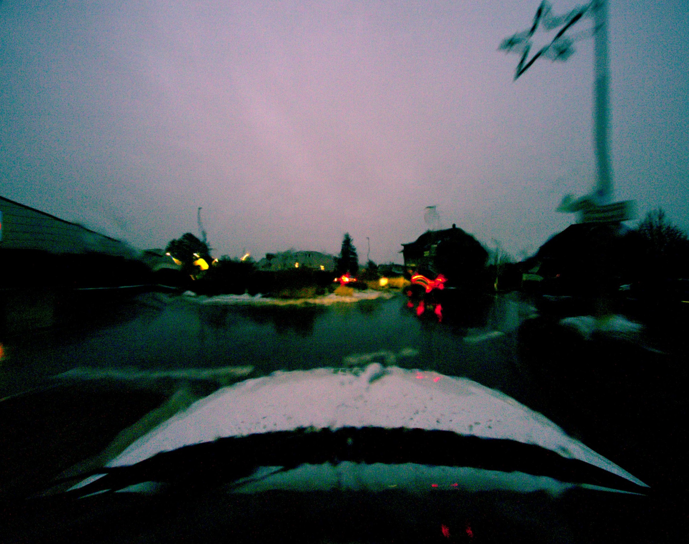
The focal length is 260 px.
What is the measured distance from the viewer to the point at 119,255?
27500mm

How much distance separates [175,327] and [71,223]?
28.4 meters

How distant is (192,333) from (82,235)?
2960 centimetres

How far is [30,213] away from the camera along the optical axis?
72.7 ft

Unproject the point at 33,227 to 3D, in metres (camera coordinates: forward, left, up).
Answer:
(22.34, 27.35, 3.66)

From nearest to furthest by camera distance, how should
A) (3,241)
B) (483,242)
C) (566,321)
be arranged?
(566,321)
(3,241)
(483,242)

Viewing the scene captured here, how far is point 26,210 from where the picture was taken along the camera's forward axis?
866 inches

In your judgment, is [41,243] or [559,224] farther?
[41,243]

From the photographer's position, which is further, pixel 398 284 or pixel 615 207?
pixel 398 284

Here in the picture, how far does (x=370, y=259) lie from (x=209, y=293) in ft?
132

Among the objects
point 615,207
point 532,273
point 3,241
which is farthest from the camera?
point 3,241

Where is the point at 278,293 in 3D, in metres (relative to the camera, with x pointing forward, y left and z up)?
(12.44, 3.43, -1.11)

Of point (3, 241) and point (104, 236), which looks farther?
point (104, 236)

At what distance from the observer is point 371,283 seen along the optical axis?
1806 cm

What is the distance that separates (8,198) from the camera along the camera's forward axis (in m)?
21.2

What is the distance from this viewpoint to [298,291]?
12582mm

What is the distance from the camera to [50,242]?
2314cm

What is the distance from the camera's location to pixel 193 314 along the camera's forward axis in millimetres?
13688

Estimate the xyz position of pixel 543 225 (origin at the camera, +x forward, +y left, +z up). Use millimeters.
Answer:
(4760, -3587, 826)

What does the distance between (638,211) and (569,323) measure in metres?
2.08

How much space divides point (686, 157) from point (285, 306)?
11.3 metres

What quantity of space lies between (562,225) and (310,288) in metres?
10.0

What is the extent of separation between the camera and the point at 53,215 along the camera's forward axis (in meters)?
23.4
